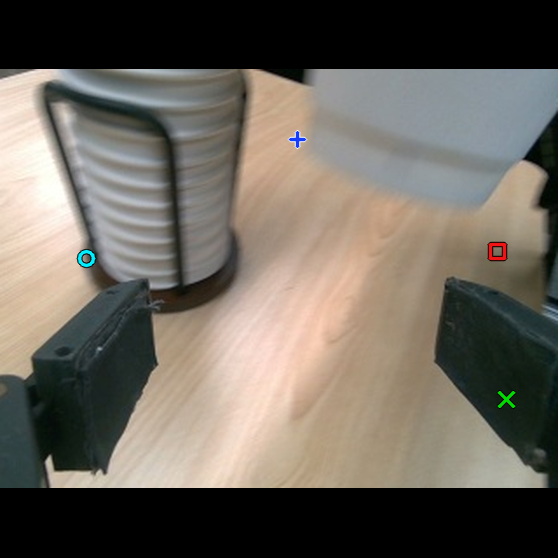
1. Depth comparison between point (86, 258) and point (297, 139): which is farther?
Point (297, 139)
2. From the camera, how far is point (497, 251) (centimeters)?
33.8 cm
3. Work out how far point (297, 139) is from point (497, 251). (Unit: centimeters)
23.2 cm
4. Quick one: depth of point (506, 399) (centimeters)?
7.7 cm
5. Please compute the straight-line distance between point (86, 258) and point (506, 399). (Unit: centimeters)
24.2 cm
